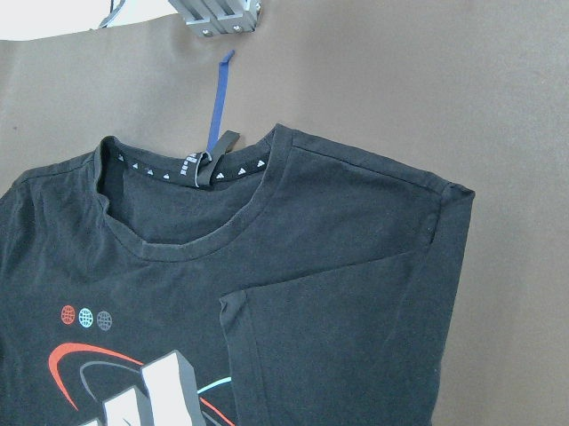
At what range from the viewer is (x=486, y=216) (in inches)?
11.02

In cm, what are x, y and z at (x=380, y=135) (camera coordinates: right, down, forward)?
(7.3, -5.9, 31.9)

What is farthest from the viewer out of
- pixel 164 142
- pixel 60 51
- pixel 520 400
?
pixel 60 51

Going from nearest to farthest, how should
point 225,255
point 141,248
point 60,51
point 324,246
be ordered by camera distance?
point 324,246 → point 225,255 → point 141,248 → point 60,51

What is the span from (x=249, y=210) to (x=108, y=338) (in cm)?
17.5

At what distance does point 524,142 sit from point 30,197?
463mm

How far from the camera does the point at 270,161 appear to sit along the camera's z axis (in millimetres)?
331

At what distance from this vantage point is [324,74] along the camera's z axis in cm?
34.6

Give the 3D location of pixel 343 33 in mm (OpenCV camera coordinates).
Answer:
(49, -151, 347)

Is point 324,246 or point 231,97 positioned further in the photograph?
point 231,97

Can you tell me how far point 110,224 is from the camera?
0.39 m

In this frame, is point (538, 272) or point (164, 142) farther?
point (164, 142)

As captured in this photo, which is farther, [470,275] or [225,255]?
[225,255]

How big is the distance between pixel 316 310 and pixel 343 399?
63 millimetres

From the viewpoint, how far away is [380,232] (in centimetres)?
30.1

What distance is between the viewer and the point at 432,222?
0.29 m

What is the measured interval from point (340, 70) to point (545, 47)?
0.15 meters

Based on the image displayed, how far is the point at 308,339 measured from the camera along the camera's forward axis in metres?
0.30

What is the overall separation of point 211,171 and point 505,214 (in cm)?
22.8

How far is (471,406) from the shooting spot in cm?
26.0

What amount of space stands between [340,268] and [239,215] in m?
0.10

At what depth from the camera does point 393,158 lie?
1.022 feet

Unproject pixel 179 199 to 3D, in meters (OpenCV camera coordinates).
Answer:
(-0.096, -0.011, 0.372)
